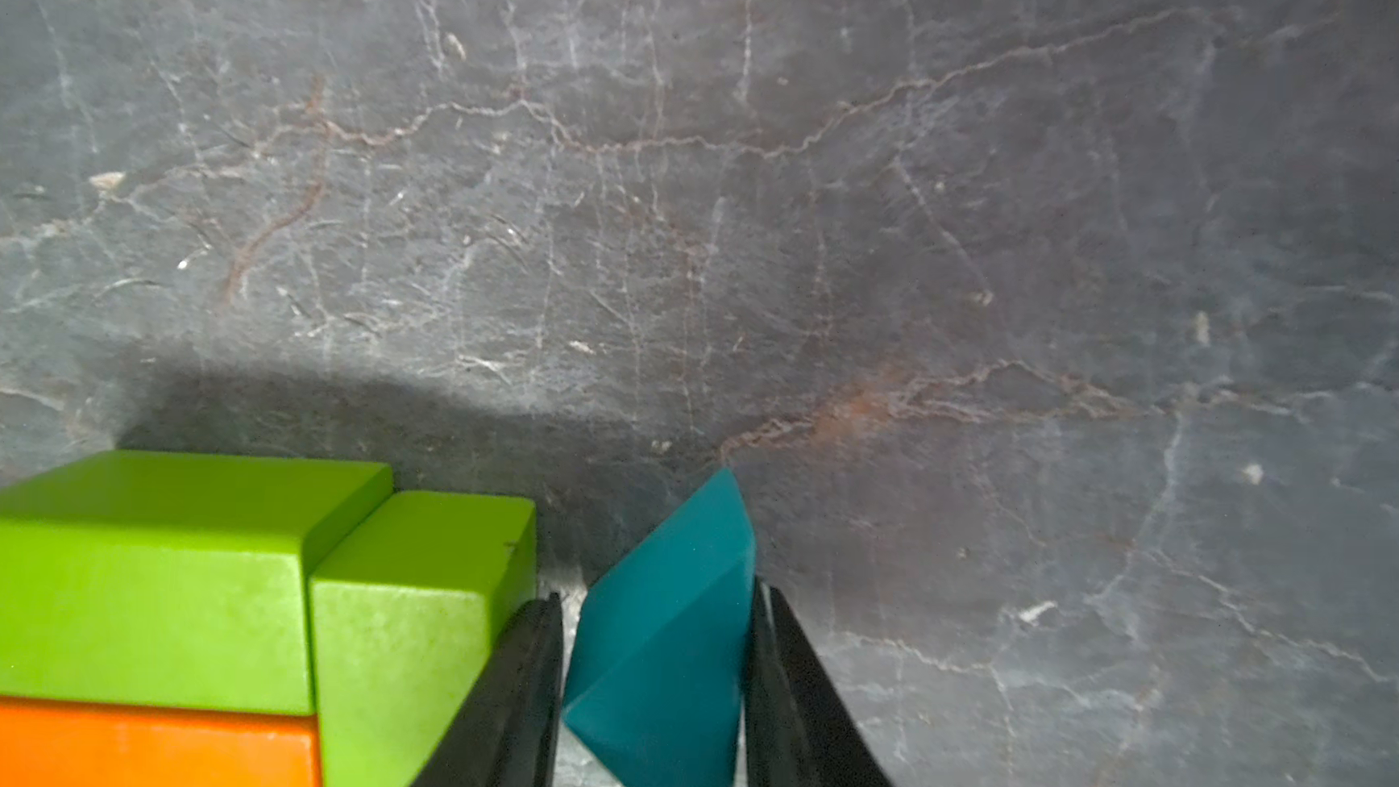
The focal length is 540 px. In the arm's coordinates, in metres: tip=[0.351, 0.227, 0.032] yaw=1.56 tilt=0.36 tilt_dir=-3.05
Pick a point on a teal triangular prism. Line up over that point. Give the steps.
Teal triangular prism: pixel (662, 672)
Where the gripper would land: (665, 652)
Error right in the image: about 0.000 m
Error up in the image: about 0.002 m
Image right, in the arm's axes = (cos(yaw), sin(yaw)) = (cos(1.56), sin(1.56)) = (0.011, 1.000)
Image up, in the arm's axes = (-sin(yaw), cos(yaw)) = (-1.000, 0.011)
Move = error right * image right + error up * image up = 0.000 * (0.011, 1.000) + 0.002 * (-1.000, 0.011) = (-0.002, 0.000) m
Goal = tip + move = (0.351, 0.227) + (-0.002, 0.000) = (0.349, 0.227) m
Distance to move = sqrt((-0.002)^2 + 0.000^2) = 0.002 m
Lined up before the move (within 0.02 m)? 0.002 < 0.02, so yes
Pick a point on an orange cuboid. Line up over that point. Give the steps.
Orange cuboid: pixel (142, 769)
Where the gripper would land: (665, 652)
Error right in the image: about -0.089 m
Error up in the image: about -0.019 m
Image right, in the arm's axes = (cos(yaw), sin(yaw)) = (cos(1.56), sin(1.56)) = (0.011, 1.000)
Image up, in the arm's axes = (-sin(yaw), cos(yaw)) = (-1.000, 0.011)
Move = error right * image right + error up * image up = -0.089 * (0.011, 1.000) + (-0.019) * (-1.000, 0.011) = (0.018, -0.089) m
Goal = tip + move = (0.351, 0.227) + (0.018, -0.089) = (0.369, 0.138) m
Distance to move = sqrt(0.018^2 + (-0.089)^2) = 0.091 m
Lined up before the move (within 0.02 m)? 0.091 >= 0.02, so no
